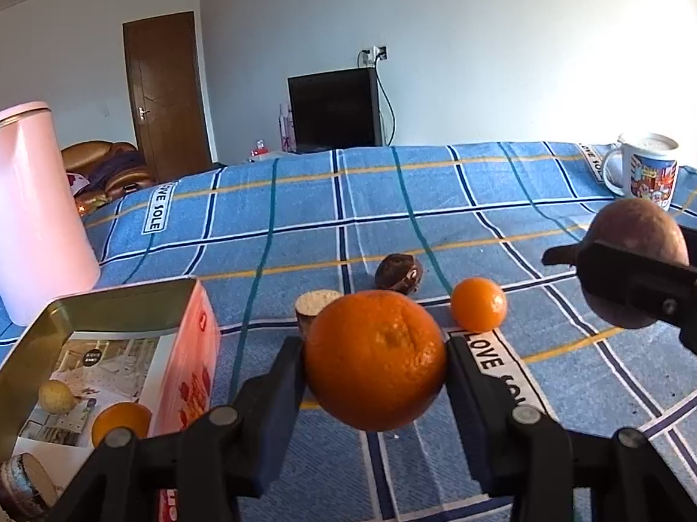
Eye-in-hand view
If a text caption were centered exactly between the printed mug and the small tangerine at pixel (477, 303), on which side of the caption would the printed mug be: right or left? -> Right.
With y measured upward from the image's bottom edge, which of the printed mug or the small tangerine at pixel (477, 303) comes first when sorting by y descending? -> The printed mug.
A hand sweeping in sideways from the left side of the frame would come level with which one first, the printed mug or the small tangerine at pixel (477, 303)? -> The small tangerine.
